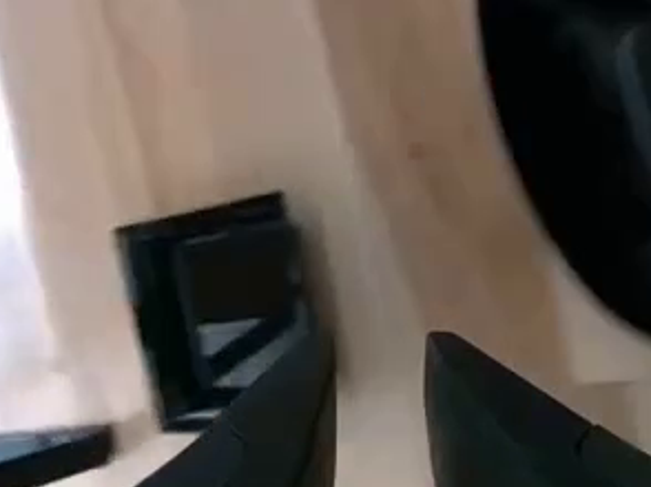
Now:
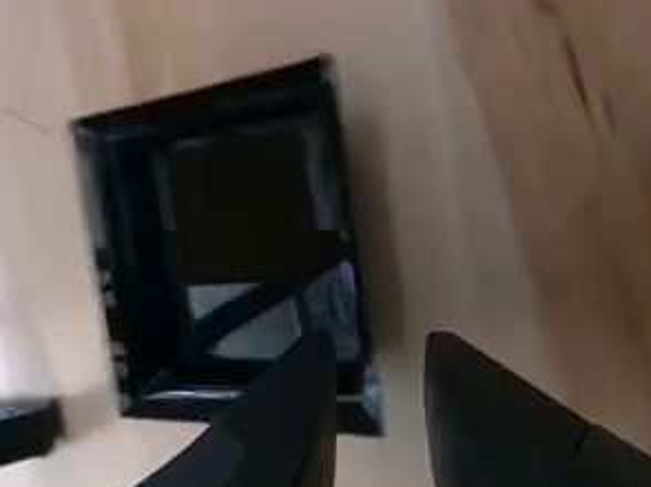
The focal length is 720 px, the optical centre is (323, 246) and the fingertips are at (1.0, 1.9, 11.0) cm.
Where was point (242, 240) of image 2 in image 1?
[239, 299]
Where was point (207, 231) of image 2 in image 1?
[212, 295]
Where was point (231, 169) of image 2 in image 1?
[225, 263]
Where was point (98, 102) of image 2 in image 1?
[131, 215]
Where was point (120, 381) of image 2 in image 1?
[157, 407]
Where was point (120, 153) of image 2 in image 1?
[150, 248]
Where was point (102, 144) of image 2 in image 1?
[135, 242]
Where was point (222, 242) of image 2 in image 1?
[224, 302]
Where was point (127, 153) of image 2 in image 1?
[155, 248]
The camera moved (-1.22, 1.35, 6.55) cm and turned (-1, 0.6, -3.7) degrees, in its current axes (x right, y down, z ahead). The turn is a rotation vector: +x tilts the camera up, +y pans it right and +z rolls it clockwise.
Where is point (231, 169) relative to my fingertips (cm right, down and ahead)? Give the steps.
Match in image 1: (225, 263)
Lens distortion: small
With the camera's turn undone = (225, 263) rotated by (1, -0.6, 3.7) degrees = (217, 244)
Parallax in y = 244 - 169 = 75 px
Pixels from centre = 244 - 246 = -2 px
Depth = (focal length × move down - pixels from centre × move ahead) / parallax = (720 × 1.35 - (-2) × 6.55) / 75 = (972 - (-13.1)) / 75 = 985.1 / 75 = 13.1 cm
Right of the camera = (x - centre x) × depth / focal length = (231 - 323) × 13.1 / 720 = -1.7 cm
Down from the camera = (y - centre y) × depth / focal length = (169 - 246) × 13.1 / 720 = -1.4 cm
Offset = (right, down, depth) - fingertips = (-1.7, -1.4, 13.1) - (1.0, 1.9, 11.0) = (-2.7, -3.3, 2.1) cm
Between the fingers? no
